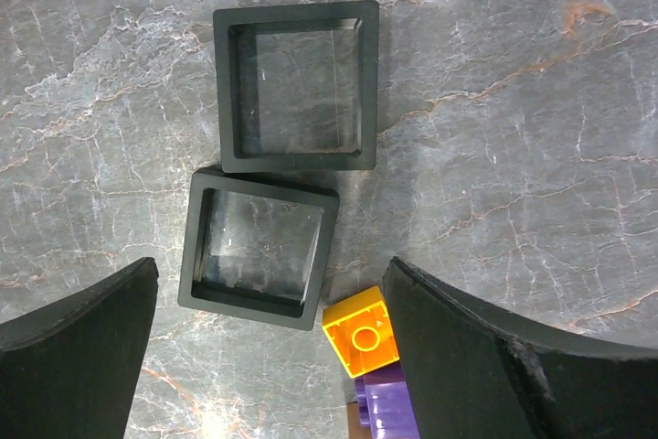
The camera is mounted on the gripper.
Query: Is my end effector aligned on the black frame case @ (280, 25) inside 2 cm?
(A) No (B) Yes
Result: (A)
Query: What's the approach-axis offset to the black frame case @ (280, 25) from the fingertips?
(A) 9 cm (B) 19 cm
Result: (A)
